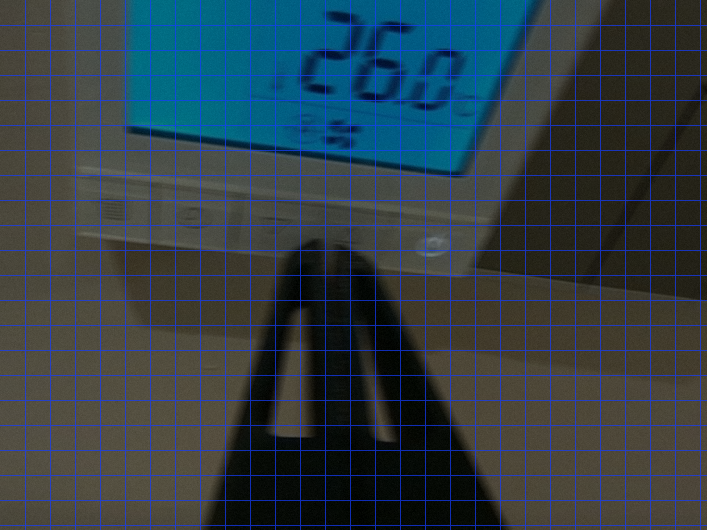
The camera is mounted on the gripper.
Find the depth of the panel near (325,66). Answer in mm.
100 mm
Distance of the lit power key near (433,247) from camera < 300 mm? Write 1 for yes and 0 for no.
1
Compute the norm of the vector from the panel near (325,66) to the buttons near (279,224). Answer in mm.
33 mm
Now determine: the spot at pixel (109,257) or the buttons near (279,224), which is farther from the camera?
the spot at pixel (109,257)
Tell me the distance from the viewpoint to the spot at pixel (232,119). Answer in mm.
103 mm
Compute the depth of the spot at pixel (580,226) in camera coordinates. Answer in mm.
132 mm
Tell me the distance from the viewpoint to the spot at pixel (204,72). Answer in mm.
97 mm
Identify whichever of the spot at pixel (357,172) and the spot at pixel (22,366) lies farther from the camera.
the spot at pixel (22,366)
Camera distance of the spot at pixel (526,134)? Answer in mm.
114 mm
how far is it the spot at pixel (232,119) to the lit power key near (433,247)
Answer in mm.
50 mm
